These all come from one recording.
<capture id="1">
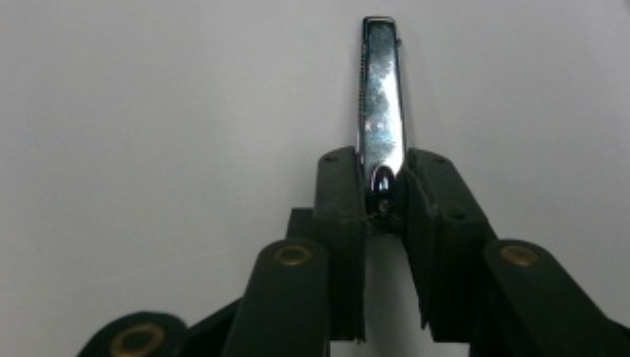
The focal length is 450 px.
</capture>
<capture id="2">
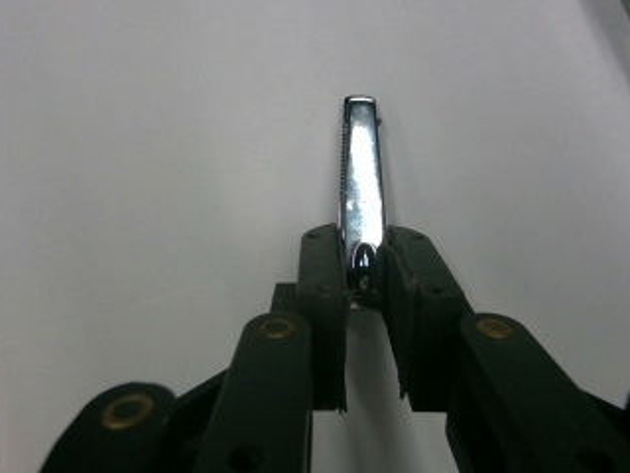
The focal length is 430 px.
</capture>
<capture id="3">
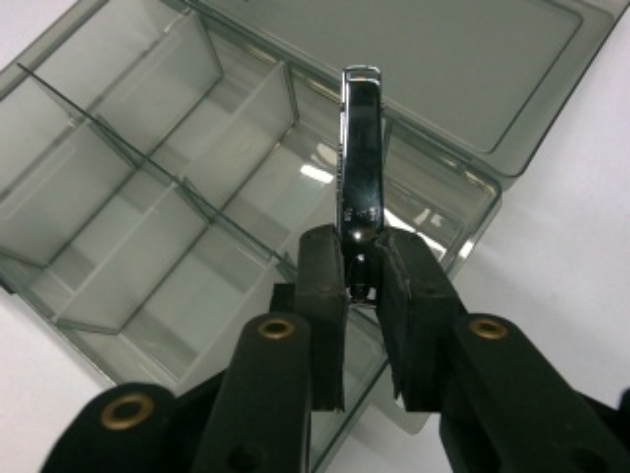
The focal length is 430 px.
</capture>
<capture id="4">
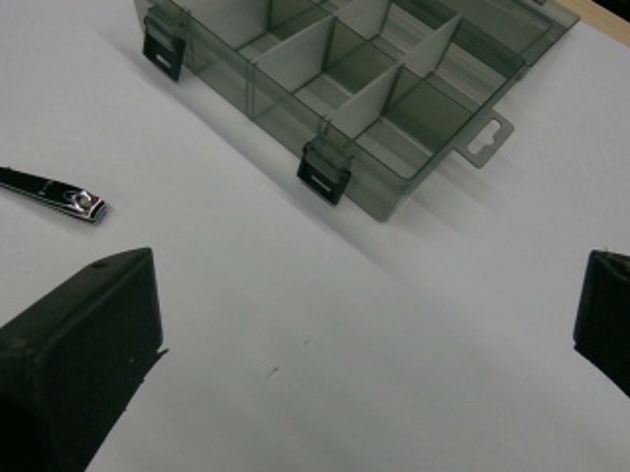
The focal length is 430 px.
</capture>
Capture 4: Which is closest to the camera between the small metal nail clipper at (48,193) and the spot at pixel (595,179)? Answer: the small metal nail clipper at (48,193)
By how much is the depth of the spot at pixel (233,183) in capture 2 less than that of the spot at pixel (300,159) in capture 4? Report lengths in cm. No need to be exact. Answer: 12 centimeters
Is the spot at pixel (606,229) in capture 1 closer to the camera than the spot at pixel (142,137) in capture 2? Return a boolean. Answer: true
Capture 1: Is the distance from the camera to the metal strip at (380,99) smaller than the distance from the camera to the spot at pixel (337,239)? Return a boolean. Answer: false
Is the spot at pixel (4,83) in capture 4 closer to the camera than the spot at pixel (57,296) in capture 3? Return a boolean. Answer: false
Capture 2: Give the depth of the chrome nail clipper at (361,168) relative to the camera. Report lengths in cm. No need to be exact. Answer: 10 centimeters
